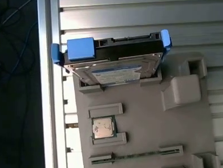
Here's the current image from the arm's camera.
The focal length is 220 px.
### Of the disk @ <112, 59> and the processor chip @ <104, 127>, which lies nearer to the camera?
The disk.

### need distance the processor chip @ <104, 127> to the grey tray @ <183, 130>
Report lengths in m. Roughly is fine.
Roughly 0.13 metres.

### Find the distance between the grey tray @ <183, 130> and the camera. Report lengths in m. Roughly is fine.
Roughly 0.35 metres.

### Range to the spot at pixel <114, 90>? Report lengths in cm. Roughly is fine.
Roughly 37 centimetres.

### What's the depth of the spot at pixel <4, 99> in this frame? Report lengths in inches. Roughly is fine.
Roughly 48 inches.

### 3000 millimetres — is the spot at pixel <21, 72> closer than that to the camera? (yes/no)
Yes.

